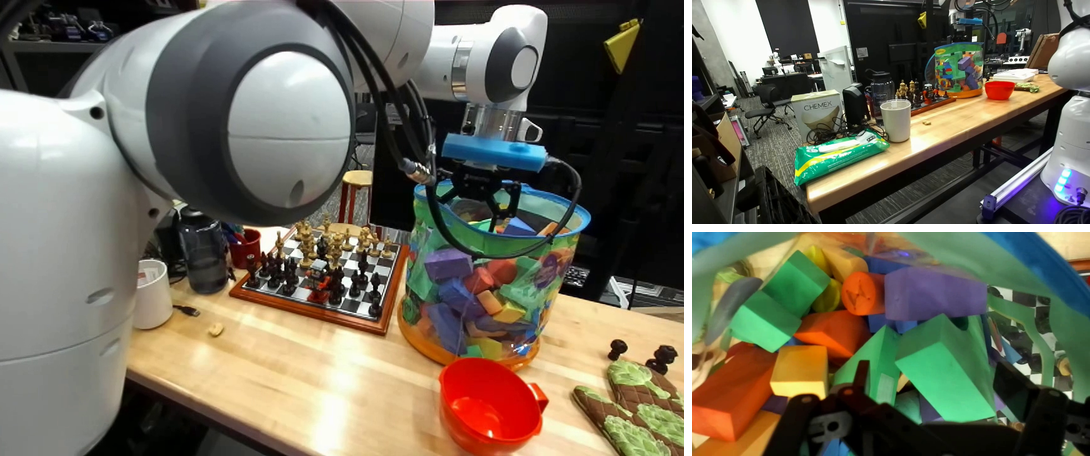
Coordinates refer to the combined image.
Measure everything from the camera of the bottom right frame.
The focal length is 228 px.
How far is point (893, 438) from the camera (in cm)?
7.9
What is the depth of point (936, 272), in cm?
16.8
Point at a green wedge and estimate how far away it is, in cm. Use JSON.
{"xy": [878, 359], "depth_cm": 19.8}
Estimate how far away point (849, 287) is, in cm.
20.8
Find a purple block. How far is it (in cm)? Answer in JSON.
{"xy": [935, 294], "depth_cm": 17.0}
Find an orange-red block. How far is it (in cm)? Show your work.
Location: (732, 387)
Edge pixels: (711, 375), (758, 410)
Apparent size = sqrt((758 - 711)^2 + (410 - 375)^2) = 59 px
Physical size ≈ 5.3 cm
Depth = focal length * physical size / apparent size = 228 * 5.3 / 59 = 20.5 cm
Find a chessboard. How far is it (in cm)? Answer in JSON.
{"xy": [1023, 298], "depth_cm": 37.0}
